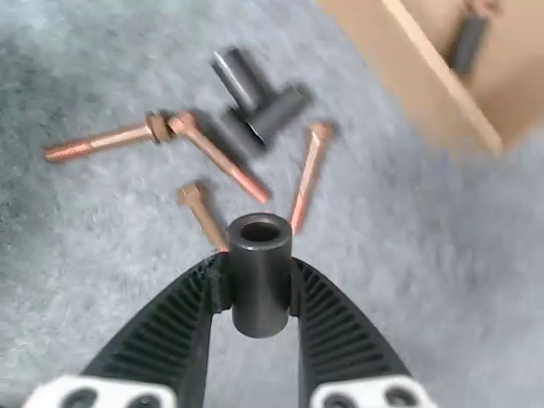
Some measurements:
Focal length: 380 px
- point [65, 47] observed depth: 22.0cm
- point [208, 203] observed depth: 24.7cm
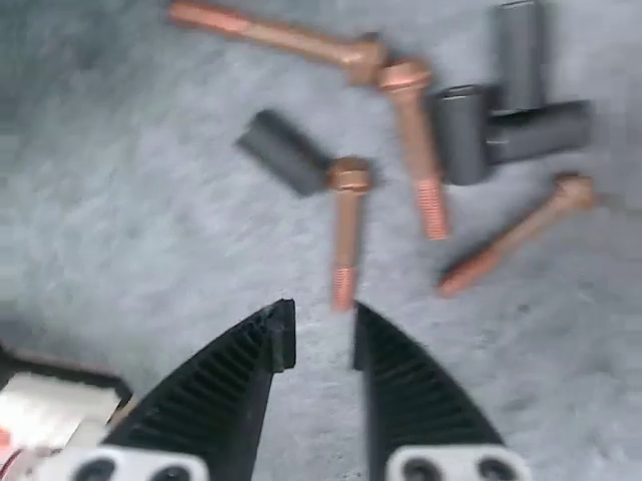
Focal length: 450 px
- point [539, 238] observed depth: 20.0cm
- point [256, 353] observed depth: 10.9cm
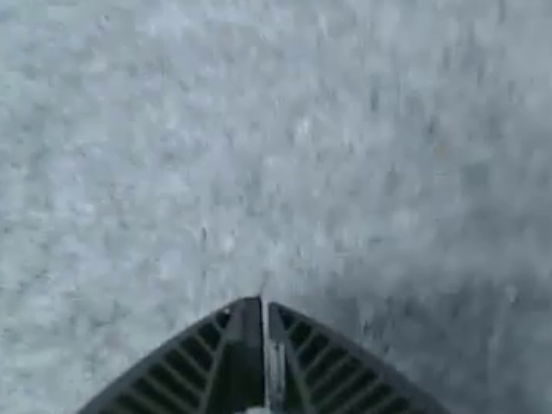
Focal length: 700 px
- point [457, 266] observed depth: 18.7cm
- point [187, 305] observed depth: 18.6cm
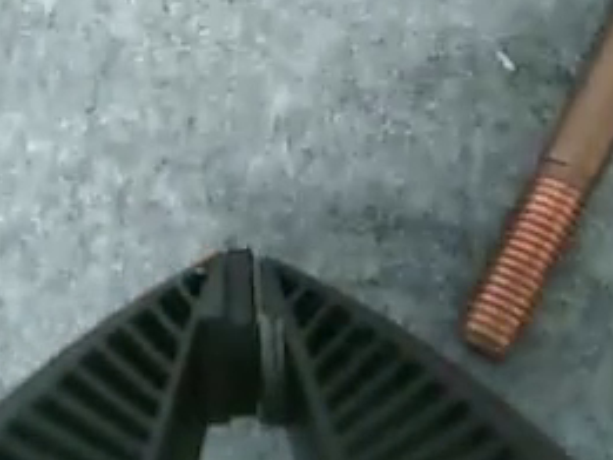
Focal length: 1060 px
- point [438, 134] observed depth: 16.8cm
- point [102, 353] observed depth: 11.2cm
